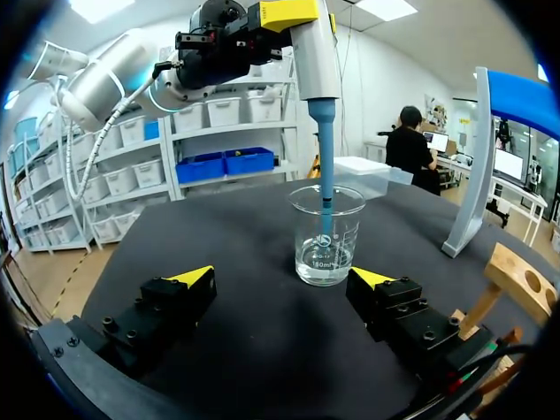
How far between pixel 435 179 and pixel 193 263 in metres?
1.862

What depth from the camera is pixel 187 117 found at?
50.27 inches

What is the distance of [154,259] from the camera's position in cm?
20.7

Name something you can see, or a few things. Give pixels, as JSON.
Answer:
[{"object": "beaker", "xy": [325, 239]}]

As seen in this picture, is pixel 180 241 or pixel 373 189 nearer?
pixel 180 241

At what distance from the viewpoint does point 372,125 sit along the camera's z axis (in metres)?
2.346

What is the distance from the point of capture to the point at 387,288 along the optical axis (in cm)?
6.7

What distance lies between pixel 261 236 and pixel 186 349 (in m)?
0.178

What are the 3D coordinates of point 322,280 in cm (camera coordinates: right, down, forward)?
(4.0, 6.7, 16.4)

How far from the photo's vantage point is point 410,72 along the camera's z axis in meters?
2.168

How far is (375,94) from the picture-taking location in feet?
7.103

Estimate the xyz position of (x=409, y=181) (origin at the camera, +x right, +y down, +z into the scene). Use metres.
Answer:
(0.320, -0.068, 0.380)

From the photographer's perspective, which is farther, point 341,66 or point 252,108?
point 341,66

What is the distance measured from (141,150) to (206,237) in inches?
79.48

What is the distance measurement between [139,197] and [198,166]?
0.934 metres

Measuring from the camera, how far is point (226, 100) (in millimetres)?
1279

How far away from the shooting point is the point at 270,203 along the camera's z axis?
36.1cm

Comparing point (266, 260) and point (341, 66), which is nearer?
point (266, 260)
